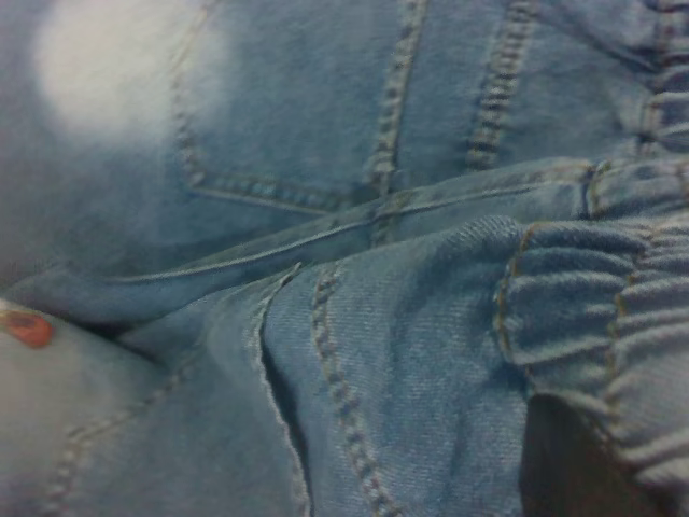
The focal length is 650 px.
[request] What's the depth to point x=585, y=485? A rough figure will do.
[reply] 4in or so.
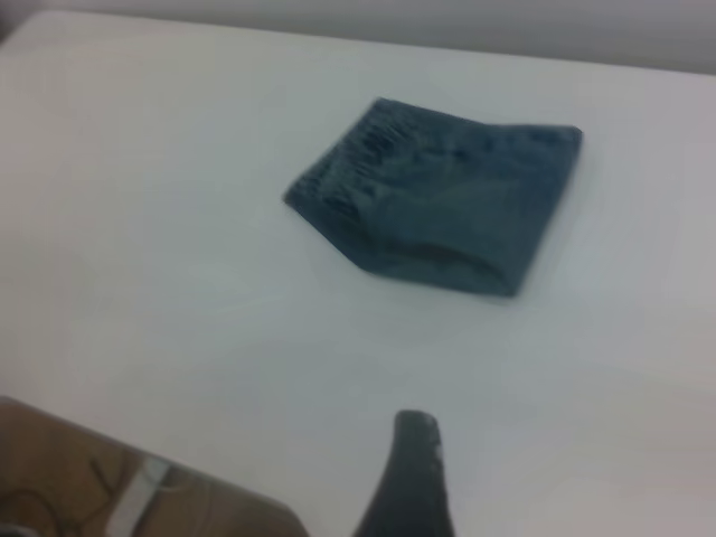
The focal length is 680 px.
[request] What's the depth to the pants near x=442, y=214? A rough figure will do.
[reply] 25in or so.
